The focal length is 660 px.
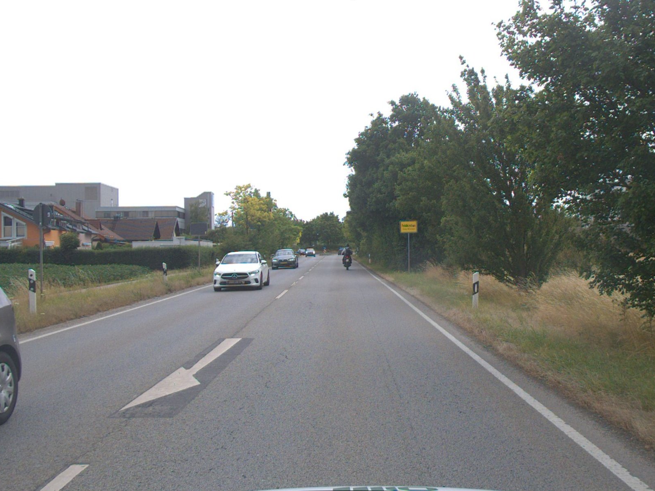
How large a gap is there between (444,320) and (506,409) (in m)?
7.59

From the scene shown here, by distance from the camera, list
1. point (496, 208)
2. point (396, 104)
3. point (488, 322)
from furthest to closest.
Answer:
1. point (396, 104)
2. point (496, 208)
3. point (488, 322)

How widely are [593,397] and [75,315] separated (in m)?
12.6

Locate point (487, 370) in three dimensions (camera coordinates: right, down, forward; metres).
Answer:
(1.97, 1.47, 8.09)

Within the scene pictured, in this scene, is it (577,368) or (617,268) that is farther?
(617,268)

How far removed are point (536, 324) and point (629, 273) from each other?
2.93 metres

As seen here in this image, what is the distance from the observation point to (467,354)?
9.34 meters

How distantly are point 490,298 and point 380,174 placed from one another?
78.3 feet

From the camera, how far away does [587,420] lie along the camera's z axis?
5.80m

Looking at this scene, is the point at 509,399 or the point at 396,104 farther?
the point at 396,104

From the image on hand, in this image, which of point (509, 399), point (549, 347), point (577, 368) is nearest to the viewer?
point (509, 399)

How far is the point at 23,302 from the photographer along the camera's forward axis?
6.46m

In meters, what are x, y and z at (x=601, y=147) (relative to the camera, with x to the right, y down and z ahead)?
(3.83, -1.30, 9.10)

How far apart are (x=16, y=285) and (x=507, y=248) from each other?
14995 millimetres

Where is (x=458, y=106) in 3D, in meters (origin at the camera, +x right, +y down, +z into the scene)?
(4.04, -4.09, 20.25)

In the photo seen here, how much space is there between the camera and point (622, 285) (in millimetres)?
10198

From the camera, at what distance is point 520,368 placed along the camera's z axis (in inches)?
326

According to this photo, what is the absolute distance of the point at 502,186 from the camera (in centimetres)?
1856

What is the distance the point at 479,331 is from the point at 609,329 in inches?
85.6

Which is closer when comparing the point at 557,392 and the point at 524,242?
the point at 557,392

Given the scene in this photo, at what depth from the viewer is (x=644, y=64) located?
27.4ft

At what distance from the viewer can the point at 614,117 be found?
9.30m

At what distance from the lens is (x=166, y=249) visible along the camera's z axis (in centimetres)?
5793
